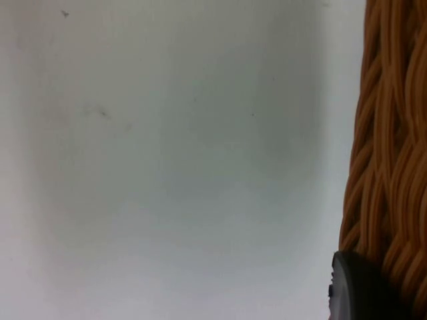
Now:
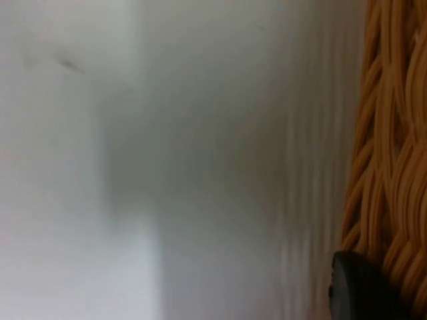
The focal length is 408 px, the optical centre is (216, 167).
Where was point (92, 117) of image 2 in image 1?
[112, 134]
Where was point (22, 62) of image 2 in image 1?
[84, 108]
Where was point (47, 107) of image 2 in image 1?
[93, 128]
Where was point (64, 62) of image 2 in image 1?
[102, 108]
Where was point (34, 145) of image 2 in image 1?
[85, 145]
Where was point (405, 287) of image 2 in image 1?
on the gripper
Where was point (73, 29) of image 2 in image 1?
[107, 94]
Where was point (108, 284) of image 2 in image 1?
[114, 218]
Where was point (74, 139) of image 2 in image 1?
[103, 143]
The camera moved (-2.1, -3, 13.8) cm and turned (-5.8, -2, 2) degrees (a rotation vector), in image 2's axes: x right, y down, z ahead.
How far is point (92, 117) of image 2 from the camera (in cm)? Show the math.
In image 1: (112, 134)
Lens distortion: small
Without the rotation = (112, 134) rotated by (5.8, 2, -2) degrees = (124, 96)
Disparity in x = 124 - 92 = 32 px
Pixels from centre = 124 - 216 = -92 px
Depth = (focal length * move right - pixels from centre * move ahead) / disparity = (408 * (-2.1) - (-92) * 13.8) / 32 = (-856.8 - (-1269.6)) / 32 = 412.8 / 32 = 12.9 cm
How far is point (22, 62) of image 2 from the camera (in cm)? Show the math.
In image 1: (84, 108)
Lens distortion: small
Without the rotation = (84, 108) rotated by (5.8, 2, -2) degrees = (94, 70)
Disparity in x = 94 - 22 = 72 px
Pixels from centre = 94 - 216 = -122 px
Depth = (focal length * move right - pixels from centre * move ahead) / disparity = (408 * (-2.1) - (-122) * 13.8) / 72 = (-856.8 - (-1683.6)) / 72 = 826.8 / 72 = 11.5 cm
